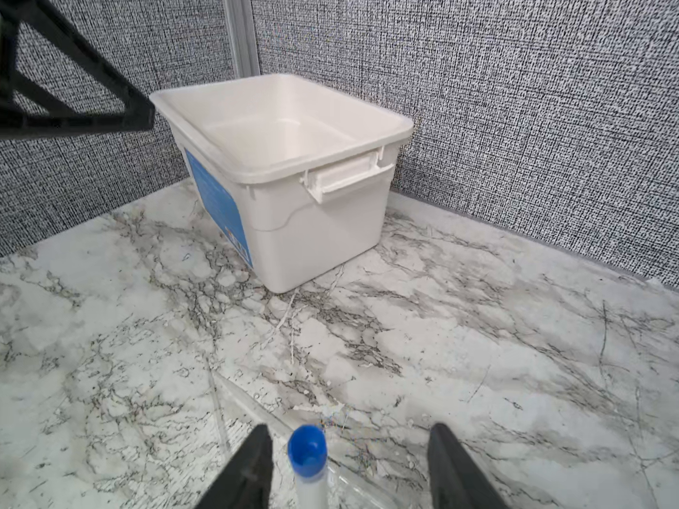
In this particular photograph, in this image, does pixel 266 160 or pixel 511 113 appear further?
pixel 266 160

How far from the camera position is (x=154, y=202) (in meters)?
0.59

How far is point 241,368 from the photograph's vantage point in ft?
1.13

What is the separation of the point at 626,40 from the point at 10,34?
1.843ft

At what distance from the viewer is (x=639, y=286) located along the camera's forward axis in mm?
427

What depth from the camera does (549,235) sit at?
1.732 ft

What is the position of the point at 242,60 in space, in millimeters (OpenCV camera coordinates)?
(-216, -407, 739)

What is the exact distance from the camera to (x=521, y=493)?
0.838 ft

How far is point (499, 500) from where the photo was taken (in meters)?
0.06

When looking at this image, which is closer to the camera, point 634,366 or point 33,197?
point 634,366

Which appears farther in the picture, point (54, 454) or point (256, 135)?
point (256, 135)

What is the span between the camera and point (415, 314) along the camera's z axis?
395 millimetres

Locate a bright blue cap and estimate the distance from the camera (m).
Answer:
(307, 451), 0.132 m

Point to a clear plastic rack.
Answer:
(363,485)

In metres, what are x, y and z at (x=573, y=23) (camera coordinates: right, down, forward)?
(0.297, -0.275, 0.403)

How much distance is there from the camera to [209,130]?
0.54 metres

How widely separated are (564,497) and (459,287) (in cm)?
22.5

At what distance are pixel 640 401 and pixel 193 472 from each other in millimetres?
419

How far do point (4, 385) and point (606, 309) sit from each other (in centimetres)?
67.1
